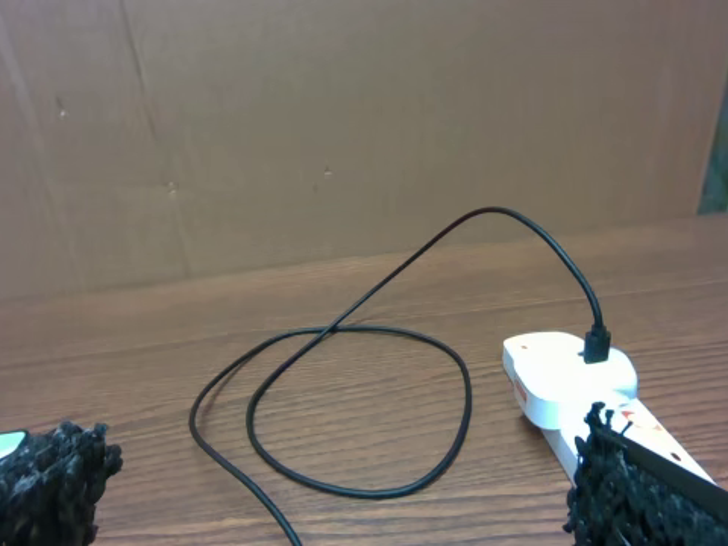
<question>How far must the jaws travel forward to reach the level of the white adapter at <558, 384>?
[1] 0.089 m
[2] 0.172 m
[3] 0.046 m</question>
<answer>2</answer>
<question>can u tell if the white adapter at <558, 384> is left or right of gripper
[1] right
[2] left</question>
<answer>1</answer>
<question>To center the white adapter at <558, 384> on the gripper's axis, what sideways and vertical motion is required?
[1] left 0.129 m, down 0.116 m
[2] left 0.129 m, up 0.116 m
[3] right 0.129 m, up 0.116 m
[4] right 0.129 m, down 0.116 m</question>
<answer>4</answer>
